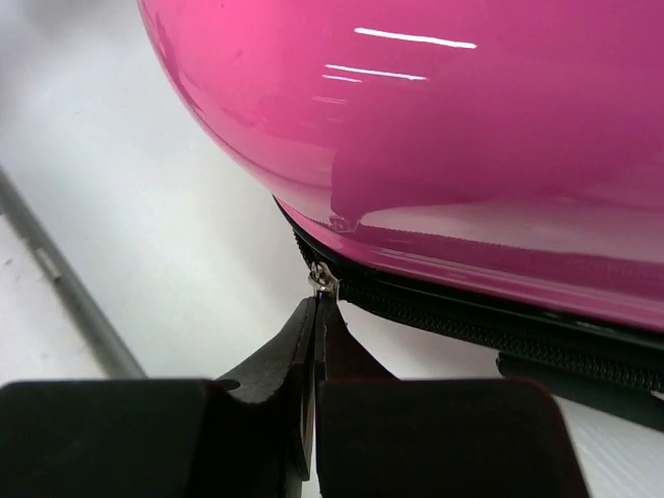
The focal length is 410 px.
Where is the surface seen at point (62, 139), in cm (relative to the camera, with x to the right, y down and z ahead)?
(-24.5, -10.2, 36.6)

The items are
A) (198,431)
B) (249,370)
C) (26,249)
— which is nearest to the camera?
(198,431)

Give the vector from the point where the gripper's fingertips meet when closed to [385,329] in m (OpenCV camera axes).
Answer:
(0.037, 0.028, 0.101)

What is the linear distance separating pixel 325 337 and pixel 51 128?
39.9cm

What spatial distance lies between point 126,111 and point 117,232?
0.108m

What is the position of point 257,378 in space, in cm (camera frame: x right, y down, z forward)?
(-1.4, 2.4, 7.7)

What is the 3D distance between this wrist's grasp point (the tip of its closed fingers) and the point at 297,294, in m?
0.124

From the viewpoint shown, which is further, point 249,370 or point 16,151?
point 16,151

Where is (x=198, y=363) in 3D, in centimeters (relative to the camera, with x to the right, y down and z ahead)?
(-9.4, 7.7, 28.4)

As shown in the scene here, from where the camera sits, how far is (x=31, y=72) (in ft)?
1.302

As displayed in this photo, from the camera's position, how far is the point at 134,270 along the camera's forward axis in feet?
1.034

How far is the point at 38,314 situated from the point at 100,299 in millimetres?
61

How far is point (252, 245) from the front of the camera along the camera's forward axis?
289mm

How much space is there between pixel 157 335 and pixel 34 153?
22.5cm

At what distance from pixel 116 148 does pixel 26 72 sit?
6.24 inches

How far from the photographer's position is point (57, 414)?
3.2cm

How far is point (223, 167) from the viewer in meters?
0.309

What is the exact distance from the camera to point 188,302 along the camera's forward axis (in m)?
0.296

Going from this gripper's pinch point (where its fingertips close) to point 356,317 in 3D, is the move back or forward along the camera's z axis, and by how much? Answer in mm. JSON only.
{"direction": "forward", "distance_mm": 107}

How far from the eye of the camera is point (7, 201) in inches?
14.63

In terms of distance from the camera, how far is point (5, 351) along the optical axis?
335 millimetres

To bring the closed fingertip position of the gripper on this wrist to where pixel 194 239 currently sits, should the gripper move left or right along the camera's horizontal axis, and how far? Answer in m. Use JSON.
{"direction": "left", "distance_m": 0.098}

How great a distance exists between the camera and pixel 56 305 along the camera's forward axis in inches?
12.99

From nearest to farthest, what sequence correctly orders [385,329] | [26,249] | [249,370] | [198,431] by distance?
[198,431], [249,370], [385,329], [26,249]

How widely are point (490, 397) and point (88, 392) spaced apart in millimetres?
33

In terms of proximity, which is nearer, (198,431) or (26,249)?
(198,431)

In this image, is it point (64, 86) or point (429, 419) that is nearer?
point (429, 419)
